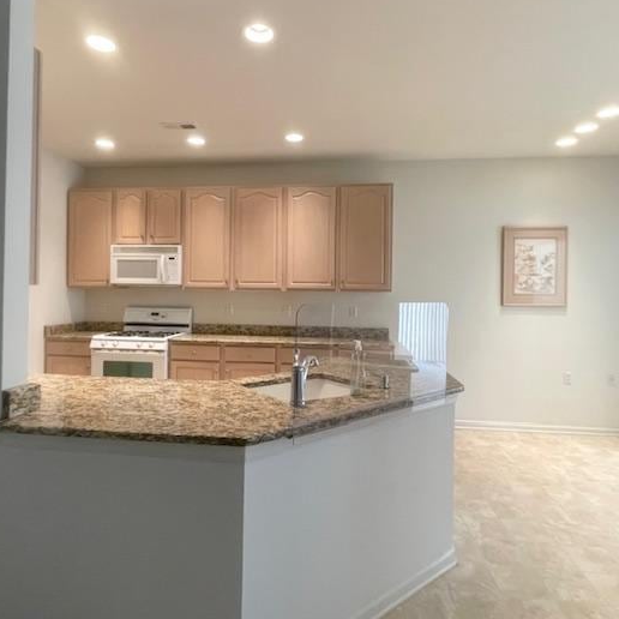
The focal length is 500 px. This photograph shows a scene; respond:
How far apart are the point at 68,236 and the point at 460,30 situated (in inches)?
162

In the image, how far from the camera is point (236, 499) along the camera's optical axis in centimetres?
155

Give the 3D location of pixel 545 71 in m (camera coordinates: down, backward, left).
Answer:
(-1.39, -2.91, -1.37)

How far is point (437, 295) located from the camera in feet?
16.7

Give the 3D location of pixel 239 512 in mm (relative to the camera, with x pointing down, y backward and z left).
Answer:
(623, -1553, 217)

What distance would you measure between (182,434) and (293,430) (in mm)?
345

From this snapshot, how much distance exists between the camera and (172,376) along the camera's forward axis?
4643 mm

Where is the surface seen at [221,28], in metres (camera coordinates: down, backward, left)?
(-1.37, -2.38, 0.43)

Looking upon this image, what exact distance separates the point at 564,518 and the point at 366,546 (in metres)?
1.76

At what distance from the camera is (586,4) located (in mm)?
2219

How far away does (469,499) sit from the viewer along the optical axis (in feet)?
11.0

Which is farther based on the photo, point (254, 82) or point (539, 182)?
point (539, 182)

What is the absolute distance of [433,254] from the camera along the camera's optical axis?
5.05 m

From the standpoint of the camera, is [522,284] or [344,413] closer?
[344,413]

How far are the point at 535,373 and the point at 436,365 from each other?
2892mm

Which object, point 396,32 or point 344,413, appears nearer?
point 344,413

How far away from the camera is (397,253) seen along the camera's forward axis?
5.08 metres

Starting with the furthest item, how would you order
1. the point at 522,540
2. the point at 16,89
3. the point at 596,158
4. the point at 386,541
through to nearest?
the point at 596,158 > the point at 522,540 > the point at 386,541 > the point at 16,89

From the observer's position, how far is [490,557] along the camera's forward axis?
8.67 ft

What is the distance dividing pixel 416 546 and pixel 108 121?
11.8 feet

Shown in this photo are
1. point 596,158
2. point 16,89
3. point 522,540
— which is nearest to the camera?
point 16,89

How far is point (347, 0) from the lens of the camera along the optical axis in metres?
2.15

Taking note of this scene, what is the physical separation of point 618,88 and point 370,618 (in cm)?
334
